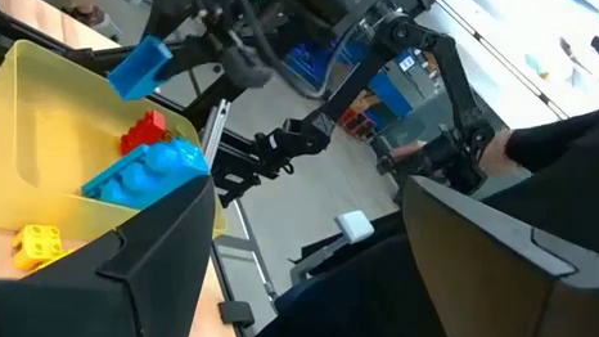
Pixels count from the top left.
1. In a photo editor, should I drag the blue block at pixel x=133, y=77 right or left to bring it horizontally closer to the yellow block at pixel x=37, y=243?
left
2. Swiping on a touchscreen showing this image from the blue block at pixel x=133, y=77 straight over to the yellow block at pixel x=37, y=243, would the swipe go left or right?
left
